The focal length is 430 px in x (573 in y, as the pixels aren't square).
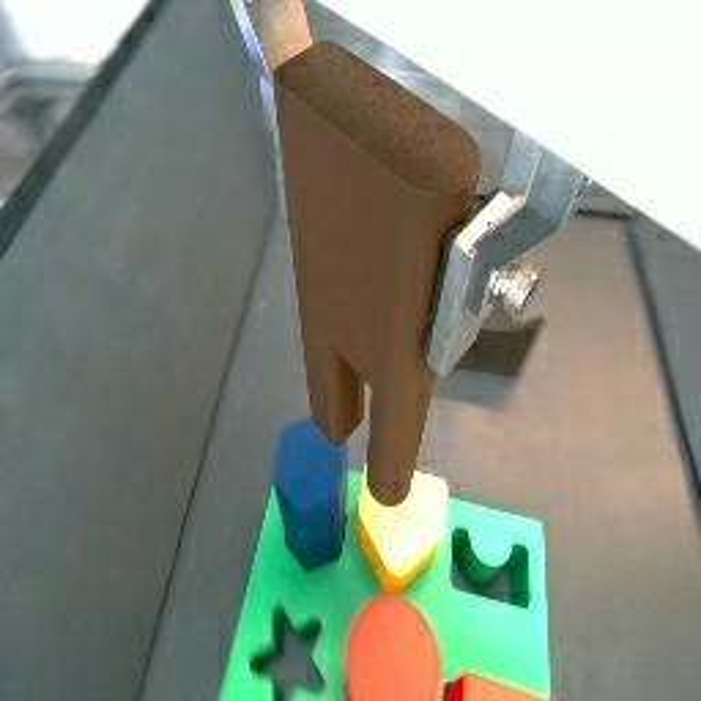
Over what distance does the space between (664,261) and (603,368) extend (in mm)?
147

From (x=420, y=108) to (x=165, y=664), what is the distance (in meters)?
0.383

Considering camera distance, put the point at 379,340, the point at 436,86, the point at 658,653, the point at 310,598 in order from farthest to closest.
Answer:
1. the point at 436,86
2. the point at 658,653
3. the point at 310,598
4. the point at 379,340

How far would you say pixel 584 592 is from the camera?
1.251 feet

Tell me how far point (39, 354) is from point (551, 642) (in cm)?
46.1

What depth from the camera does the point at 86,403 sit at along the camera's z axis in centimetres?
35.9

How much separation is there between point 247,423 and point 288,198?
332 millimetres

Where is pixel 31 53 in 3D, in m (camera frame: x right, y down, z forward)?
(-0.579, -0.420, 0.792)

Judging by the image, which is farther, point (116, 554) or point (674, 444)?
point (674, 444)

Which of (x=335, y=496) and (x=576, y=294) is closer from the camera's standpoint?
(x=335, y=496)

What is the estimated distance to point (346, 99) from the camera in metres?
0.121

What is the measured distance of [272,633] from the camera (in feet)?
1.059

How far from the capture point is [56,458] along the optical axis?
1.093ft

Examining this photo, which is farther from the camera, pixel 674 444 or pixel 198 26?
pixel 198 26

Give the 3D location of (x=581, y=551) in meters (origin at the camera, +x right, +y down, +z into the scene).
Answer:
(0.224, 0.139, 0.397)

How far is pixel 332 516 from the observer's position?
0.932ft

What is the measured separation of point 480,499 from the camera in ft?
1.378

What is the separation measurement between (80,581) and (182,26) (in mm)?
498

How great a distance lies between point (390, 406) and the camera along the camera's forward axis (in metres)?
0.167

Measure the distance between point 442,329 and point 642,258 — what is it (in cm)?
56.9

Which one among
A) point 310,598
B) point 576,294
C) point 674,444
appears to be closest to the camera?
point 310,598

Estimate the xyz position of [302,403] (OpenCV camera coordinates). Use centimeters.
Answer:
(-4.3, 4.1, 46.9)

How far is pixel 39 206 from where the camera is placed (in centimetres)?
36.5
